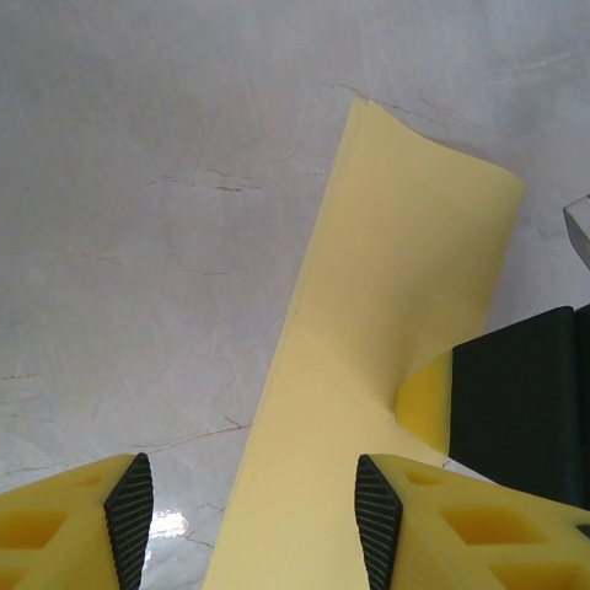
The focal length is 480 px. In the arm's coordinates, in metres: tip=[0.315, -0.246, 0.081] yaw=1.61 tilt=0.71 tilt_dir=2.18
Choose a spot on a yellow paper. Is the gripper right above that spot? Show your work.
Yellow paper: at (396, 283)
Spot straight below the gripper: (129, 400)
Offset right in the image ≈ 0.115 m
Offset up in the image ≈ 0.030 m
Image right, in the arm's axes = (cos(yaw), sin(yaw)) = (cos(1.61), sin(1.61)) = (-0.039, 0.999)
Image up, in the arm's axes = (-sin(yaw), cos(yaw)) = (-0.999, -0.039)
Move = offset right * image right + offset up * image up = 0.115 * (-0.039, 0.999) + 0.030 * (-0.999, -0.039) = (-0.034, 0.114) m
New position = tip + move = (0.315, -0.246) + (-0.034, 0.114) = (0.281, -0.132) m
Distance to move = sqrt((-0.034)^2 + 0.114^2) = 0.119 m
Lined up (within 0.02 m)? 0.119 >= 0.02, so no
